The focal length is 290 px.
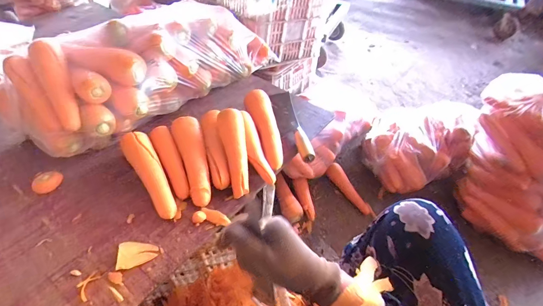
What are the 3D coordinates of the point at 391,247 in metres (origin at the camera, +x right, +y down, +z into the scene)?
(0.177, 0.139, 0.430)

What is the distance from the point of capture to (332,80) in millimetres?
1462

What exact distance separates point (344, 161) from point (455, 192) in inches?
15.01

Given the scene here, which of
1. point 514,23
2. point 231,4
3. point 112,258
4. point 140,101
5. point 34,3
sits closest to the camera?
point 112,258

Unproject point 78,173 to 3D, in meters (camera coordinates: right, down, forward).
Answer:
(-0.392, 0.042, 0.591)

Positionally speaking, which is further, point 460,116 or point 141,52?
point 460,116

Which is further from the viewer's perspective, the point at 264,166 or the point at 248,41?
the point at 248,41

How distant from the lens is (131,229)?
1.690 feet

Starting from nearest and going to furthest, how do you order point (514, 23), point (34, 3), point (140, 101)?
point (140, 101) < point (34, 3) < point (514, 23)

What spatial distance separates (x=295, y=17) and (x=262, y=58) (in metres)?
0.236

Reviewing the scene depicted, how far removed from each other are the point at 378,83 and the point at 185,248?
1.272m

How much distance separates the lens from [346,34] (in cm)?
184.2

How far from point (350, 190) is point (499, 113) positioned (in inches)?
18.63

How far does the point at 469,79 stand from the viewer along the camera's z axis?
1498 mm

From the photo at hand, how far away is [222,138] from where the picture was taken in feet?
2.005

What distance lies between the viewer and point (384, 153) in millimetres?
948

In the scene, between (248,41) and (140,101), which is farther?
(248,41)

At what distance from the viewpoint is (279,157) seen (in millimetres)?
622

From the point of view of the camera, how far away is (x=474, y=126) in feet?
2.919

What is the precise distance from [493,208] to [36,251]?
1076mm

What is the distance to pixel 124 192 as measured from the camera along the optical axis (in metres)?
0.571

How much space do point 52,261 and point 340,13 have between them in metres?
1.771

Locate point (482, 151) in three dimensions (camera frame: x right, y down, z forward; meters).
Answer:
(0.615, -0.003, 0.850)
